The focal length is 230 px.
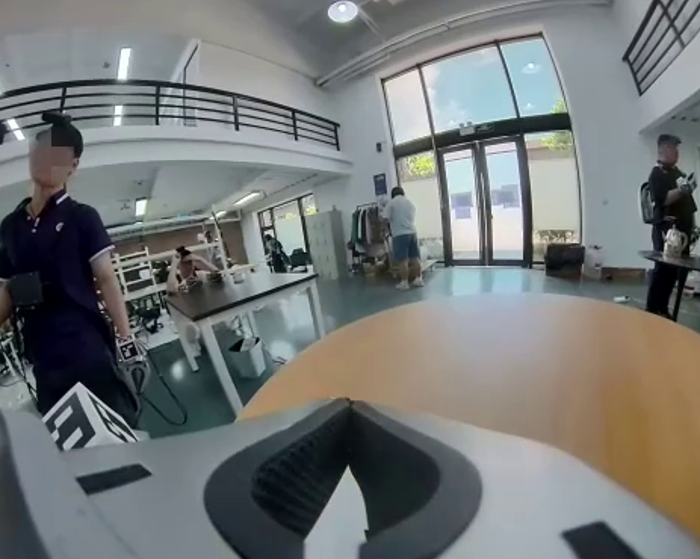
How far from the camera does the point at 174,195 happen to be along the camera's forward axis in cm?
362.3

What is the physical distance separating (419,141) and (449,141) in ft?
1.87

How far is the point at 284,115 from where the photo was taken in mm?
3418

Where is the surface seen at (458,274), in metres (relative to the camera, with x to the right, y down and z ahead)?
(1.818, -0.098, 3.600)

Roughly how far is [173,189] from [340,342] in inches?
177.59

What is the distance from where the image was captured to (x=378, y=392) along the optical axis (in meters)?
0.32

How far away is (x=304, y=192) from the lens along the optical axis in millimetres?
5565

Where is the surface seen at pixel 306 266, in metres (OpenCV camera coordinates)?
(-1.082, -0.321, 5.570)

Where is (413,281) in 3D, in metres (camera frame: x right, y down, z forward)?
(0.961, 0.031, 3.380)

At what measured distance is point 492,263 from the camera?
368.7 cm

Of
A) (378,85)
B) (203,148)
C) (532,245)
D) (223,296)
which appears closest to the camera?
(223,296)

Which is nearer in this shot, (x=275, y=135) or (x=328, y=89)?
(x=275, y=135)

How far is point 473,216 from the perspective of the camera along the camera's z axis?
370.6cm

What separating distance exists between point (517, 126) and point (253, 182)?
484.5cm

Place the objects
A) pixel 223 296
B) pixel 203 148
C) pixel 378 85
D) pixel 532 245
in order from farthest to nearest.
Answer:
pixel 378 85 → pixel 532 245 → pixel 203 148 → pixel 223 296

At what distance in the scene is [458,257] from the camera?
4068 millimetres

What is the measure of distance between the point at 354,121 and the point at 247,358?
4847mm

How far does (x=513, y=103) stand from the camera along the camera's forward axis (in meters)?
2.70

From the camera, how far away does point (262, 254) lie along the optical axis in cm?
638.9

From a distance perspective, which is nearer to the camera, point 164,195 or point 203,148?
point 203,148

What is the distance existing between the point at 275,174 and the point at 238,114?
5.530 ft

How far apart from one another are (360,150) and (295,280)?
13.588ft

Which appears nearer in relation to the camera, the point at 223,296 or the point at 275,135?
the point at 223,296
